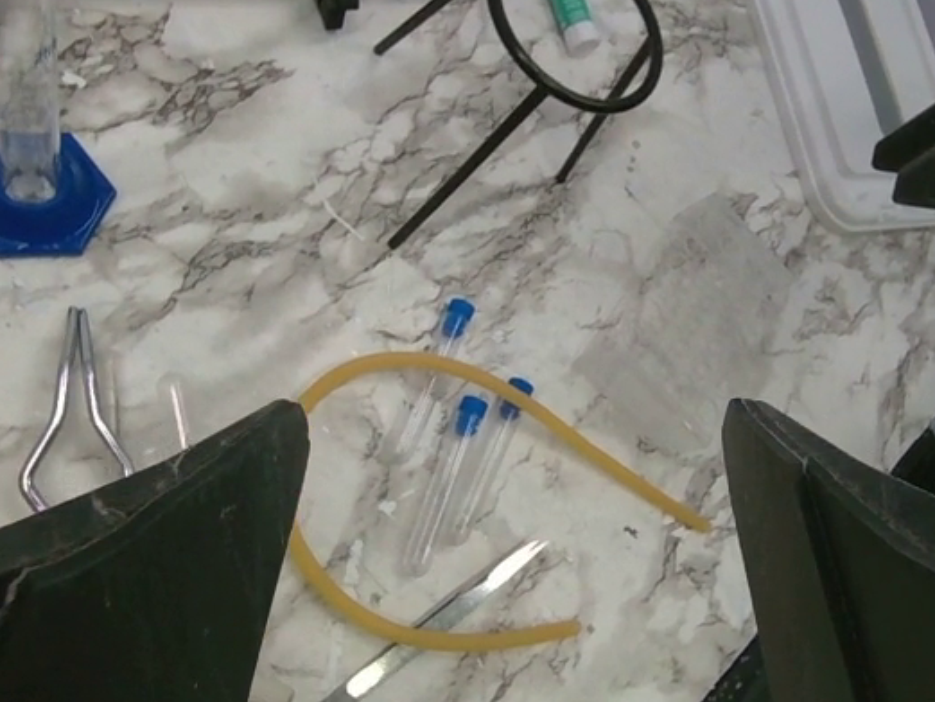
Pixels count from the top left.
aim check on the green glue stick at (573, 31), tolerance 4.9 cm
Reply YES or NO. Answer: NO
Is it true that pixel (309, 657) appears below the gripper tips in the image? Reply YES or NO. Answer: YES.
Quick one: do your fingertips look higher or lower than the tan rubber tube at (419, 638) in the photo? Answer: The fingertips are higher in the photo.
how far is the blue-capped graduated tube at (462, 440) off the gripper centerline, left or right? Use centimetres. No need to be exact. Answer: Looks like 4 cm left.
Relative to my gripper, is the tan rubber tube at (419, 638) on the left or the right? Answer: It's left for the tan rubber tube at (419, 638).
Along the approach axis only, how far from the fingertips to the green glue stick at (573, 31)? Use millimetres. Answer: 344 mm.
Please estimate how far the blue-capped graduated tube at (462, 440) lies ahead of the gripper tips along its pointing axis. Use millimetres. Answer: Something like 111 mm.
